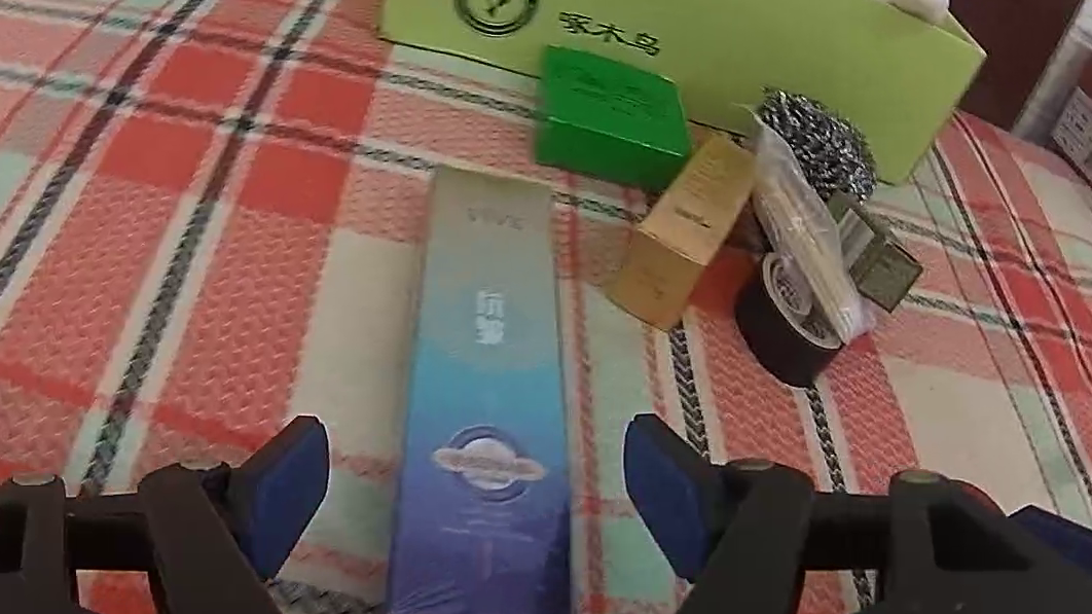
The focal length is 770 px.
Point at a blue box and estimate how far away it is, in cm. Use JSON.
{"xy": [478, 552], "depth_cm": 14.6}
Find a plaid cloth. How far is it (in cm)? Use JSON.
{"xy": [67, 181], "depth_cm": 22.0}
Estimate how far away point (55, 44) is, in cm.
26.7
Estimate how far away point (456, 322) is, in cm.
19.2
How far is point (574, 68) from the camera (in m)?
0.306
